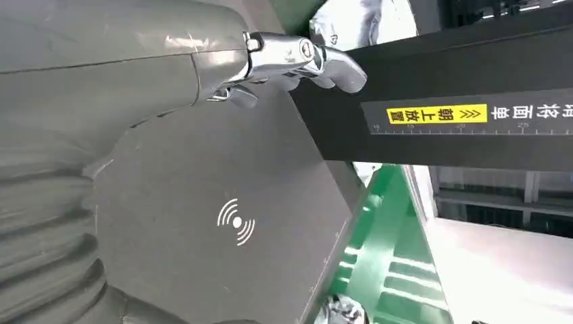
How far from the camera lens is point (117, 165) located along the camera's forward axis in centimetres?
23.2

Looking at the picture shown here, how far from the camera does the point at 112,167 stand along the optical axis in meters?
0.229

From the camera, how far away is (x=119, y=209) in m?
0.233

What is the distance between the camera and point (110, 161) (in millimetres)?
228

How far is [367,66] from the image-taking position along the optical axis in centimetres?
31.5

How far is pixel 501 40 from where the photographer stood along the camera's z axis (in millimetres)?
237
